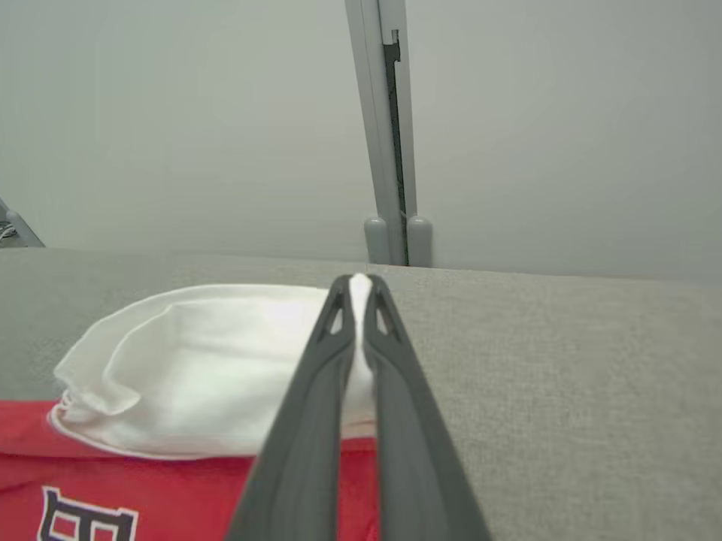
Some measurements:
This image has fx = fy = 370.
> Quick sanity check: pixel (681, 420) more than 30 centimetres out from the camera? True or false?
False
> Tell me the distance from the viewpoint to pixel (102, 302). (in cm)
35.1
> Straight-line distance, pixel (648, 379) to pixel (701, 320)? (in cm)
7.1
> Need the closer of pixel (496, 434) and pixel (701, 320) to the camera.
pixel (496, 434)
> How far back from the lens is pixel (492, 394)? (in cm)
21.7
